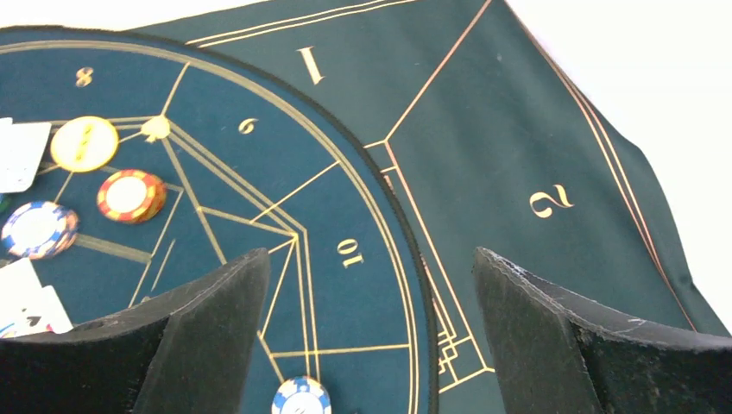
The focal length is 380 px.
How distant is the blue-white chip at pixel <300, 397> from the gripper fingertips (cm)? Approx. 16.0 centimetres
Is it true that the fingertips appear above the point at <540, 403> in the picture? Yes
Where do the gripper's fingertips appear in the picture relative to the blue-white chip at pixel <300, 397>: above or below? Above
